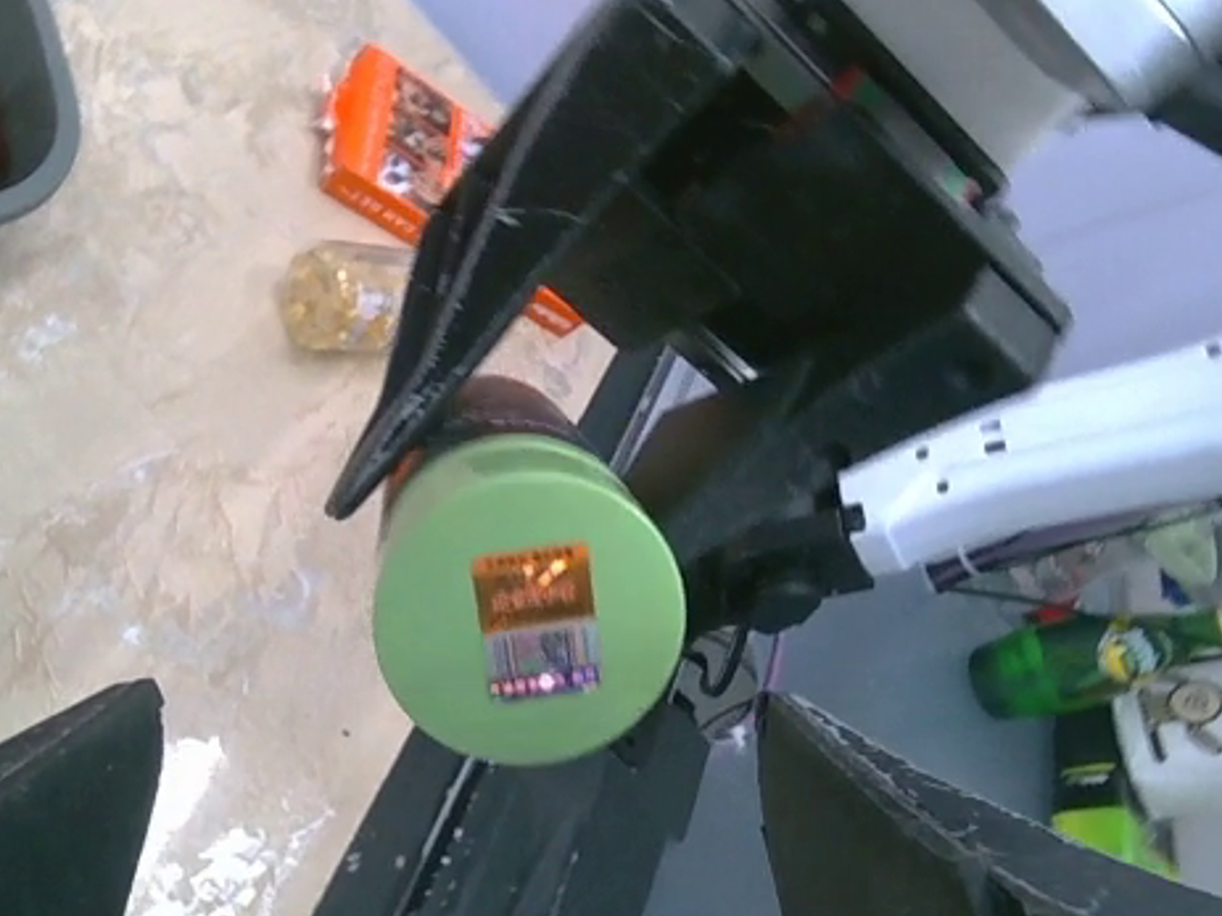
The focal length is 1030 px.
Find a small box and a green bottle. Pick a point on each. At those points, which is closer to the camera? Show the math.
Small box: pixel (397, 141), depth ≈ 55.6 cm
Green bottle: pixel (1078, 663), depth ≈ 75.8 cm
Compare the depths: 55.6 < 75.8
Closer: small box
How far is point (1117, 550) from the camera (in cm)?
80.2
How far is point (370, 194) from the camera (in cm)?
54.0
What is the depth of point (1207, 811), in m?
0.773
